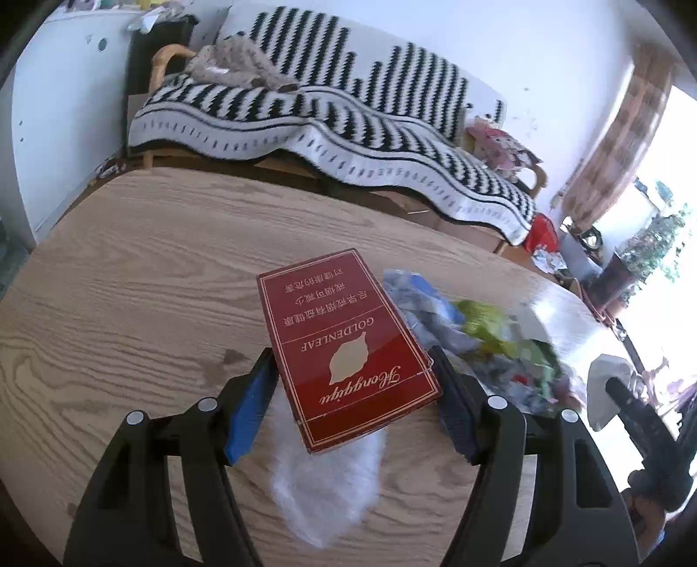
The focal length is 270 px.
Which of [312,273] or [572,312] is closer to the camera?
[312,273]

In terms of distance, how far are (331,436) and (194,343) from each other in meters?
0.159

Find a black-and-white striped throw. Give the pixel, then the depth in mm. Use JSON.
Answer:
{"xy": [330, 127], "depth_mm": 713}

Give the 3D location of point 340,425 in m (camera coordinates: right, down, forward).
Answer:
(-0.003, 0.049, 0.083)

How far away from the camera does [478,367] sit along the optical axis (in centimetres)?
26.2

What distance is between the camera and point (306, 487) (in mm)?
142

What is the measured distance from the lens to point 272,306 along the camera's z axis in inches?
4.65

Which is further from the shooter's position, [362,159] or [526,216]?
[526,216]

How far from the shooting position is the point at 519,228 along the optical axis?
1.031m

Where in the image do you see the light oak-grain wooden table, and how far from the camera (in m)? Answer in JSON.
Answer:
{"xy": [130, 305], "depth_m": 0.179}

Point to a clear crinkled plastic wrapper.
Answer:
(324, 475)

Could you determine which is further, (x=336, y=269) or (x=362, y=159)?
(x=362, y=159)

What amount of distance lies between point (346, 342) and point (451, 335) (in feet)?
0.511

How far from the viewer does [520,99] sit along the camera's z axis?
1209 millimetres

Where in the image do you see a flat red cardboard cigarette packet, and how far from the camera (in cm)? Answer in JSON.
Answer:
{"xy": [343, 344], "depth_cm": 10.4}

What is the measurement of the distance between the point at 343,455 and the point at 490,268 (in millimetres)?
411

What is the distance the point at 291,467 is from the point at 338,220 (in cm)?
30.7

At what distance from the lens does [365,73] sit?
0.984 metres

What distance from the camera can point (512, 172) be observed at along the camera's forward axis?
1.058 metres

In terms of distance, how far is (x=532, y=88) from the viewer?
113.4 cm

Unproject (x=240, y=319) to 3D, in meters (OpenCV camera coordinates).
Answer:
(-0.094, 0.031, 0.217)
